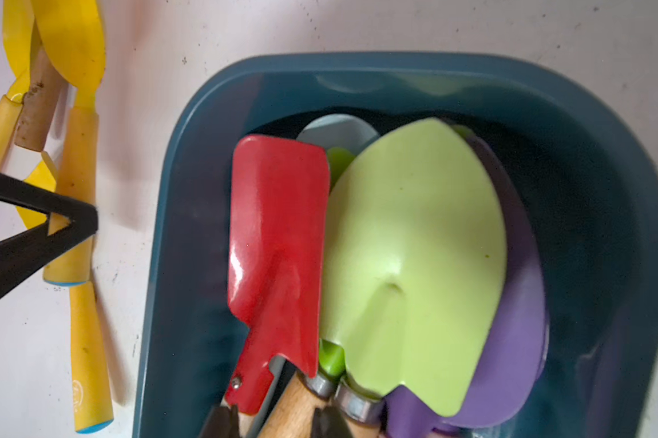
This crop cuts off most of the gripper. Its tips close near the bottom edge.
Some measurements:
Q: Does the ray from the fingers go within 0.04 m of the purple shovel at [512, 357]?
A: no
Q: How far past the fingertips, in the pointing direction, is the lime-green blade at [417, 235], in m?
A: 0.06 m along the approach axis.
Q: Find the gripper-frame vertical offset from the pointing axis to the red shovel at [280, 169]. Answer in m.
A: It's 0.03 m up.
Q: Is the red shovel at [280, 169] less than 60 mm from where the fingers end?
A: no
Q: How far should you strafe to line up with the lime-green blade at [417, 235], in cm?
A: About 5 cm to the right.
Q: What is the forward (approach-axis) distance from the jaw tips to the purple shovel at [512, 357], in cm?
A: The purple shovel at [512, 357] is 3 cm ahead.
